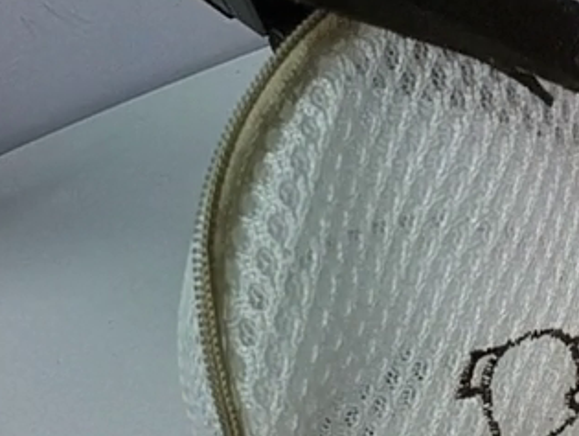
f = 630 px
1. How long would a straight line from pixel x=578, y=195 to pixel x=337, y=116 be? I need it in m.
around 0.045 meters
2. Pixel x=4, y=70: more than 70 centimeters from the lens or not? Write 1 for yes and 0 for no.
0
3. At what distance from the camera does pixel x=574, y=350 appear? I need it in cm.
around 10.3 centimeters
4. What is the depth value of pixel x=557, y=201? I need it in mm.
around 97 millimeters
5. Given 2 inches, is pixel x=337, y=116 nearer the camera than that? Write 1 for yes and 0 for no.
0
